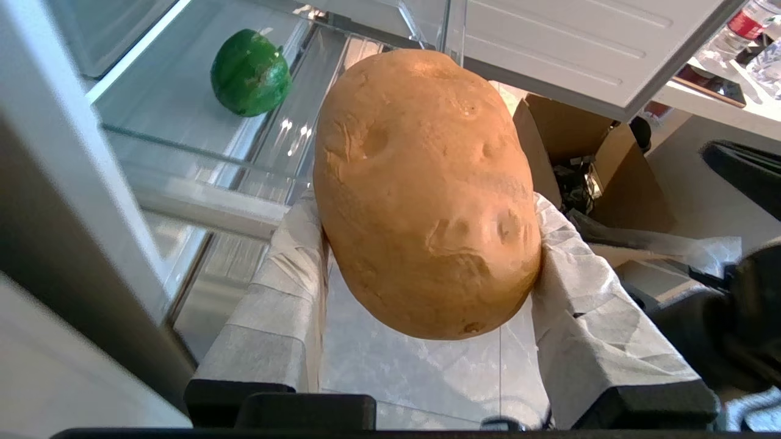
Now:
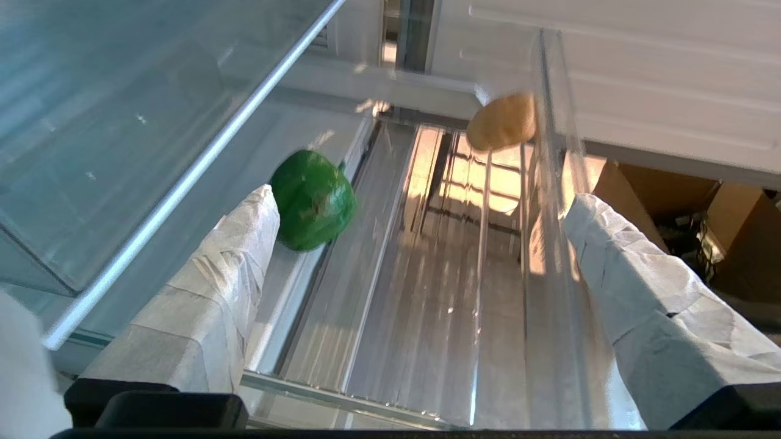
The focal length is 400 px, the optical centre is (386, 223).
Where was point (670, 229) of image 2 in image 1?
[565, 168]
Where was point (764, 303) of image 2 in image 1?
[621, 229]
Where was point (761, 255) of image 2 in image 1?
[626, 192]
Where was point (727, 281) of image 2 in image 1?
[599, 213]
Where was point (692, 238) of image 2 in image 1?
[580, 177]
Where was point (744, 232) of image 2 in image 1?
[618, 173]
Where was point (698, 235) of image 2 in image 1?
[585, 175]
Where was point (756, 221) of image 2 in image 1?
[627, 165]
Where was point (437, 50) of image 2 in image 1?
out of view
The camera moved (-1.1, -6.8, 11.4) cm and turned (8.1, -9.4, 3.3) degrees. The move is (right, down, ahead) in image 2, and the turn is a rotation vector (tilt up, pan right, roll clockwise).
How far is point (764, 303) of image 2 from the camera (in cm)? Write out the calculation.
In image 1: (621, 229)
Lens distortion: too large to triangulate
Depth by eye ≈ 99.4 cm
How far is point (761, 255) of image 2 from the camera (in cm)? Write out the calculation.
In image 1: (626, 192)
Lens distortion: too large to triangulate
Depth by eye ≈ 104.5 cm
